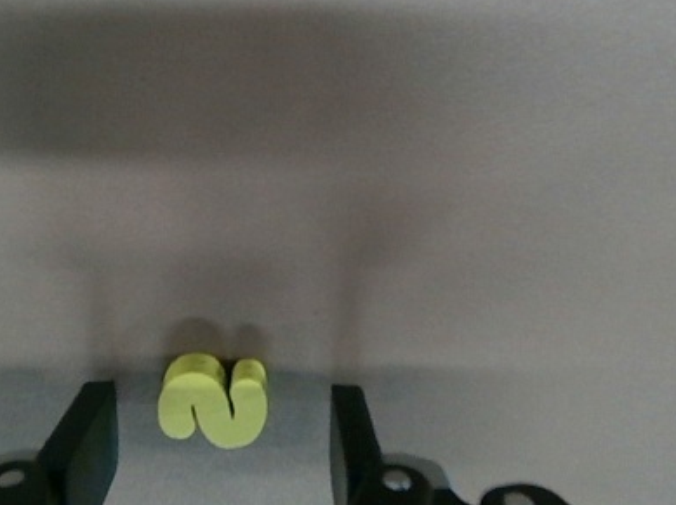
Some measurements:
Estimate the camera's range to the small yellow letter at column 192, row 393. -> 149 millimetres or so.
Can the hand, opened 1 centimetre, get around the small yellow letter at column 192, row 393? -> nope
